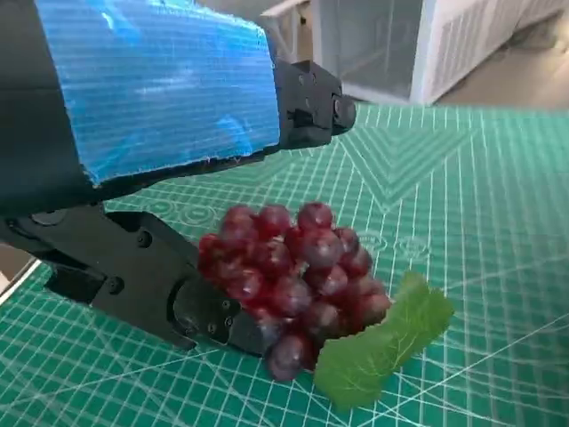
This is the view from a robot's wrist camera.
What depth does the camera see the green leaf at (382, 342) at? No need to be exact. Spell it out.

one hundred twenty-seven millimetres

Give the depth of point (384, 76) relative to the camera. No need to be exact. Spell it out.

one thousand four hundred eighty-seven millimetres

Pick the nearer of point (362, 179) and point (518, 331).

point (518, 331)

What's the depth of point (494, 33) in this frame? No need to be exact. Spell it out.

one thousand six hundred eighty-six millimetres

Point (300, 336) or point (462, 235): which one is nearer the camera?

point (300, 336)

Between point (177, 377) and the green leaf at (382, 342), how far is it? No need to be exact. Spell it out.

one hundred five millimetres

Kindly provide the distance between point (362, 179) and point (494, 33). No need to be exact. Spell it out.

one thousand nine hundred thirty millimetres

